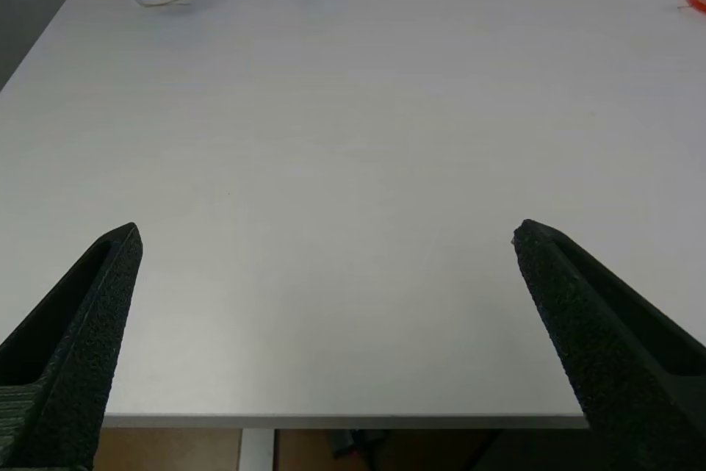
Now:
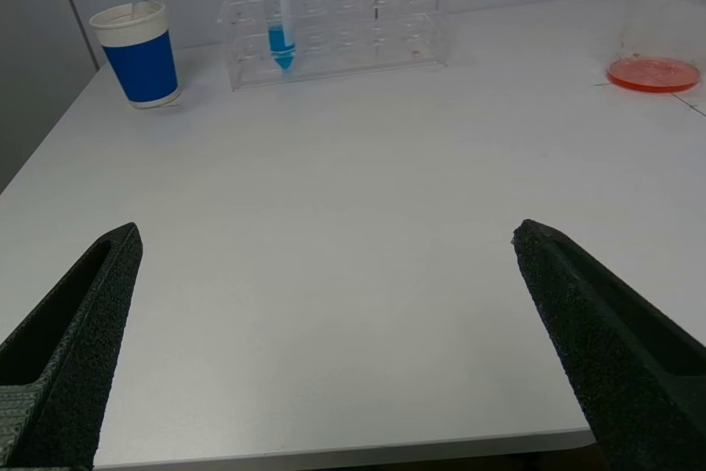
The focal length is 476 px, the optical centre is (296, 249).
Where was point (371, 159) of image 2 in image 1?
[402, 86]
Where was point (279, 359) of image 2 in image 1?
[290, 314]
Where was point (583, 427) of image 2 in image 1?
hidden
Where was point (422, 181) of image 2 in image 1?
[458, 118]
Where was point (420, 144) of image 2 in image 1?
[459, 72]
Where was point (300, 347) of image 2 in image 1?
[312, 303]
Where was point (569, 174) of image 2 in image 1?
[626, 121]
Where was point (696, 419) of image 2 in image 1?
on the gripper
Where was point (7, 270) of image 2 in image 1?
[2, 192]
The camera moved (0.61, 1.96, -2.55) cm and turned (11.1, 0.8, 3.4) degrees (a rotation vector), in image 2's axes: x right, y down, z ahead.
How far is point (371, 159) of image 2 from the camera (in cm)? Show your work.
In image 1: (402, 86)
Lens distortion: small
Without the rotation = (402, 86) rotated by (-11.1, -0.8, -3.4) degrees = (384, 179)
Parallax in y = 179 - 159 = 20 px
Pixels from centre = 179 - 249 = -70 px
Depth = (focal length · move down - pixels from centre · move ahead) / parallax = (476 · 1.96 - (-70) · (-2.55)) / 20 = (932.96 - 178.5) / 20 = 754.46 / 20 = 37.7 cm
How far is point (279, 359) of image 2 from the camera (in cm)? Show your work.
In image 1: (290, 314)
Lens distortion: small
Without the rotation = (290, 314) rotated by (-11.1, -0.8, -3.4) degrees = (290, 412)
Parallax in y = 412 - 359 = 53 px
Pixels from centre = 412 - 249 = 163 px
Depth = (focal length · move down - pixels from centre · move ahead) / parallax = (476 · 1.96 - 163 · (-2.55)) / 53 = (932.96 - (-415.65)) / 53 = 1348.61 / 53 = 25.4 cm
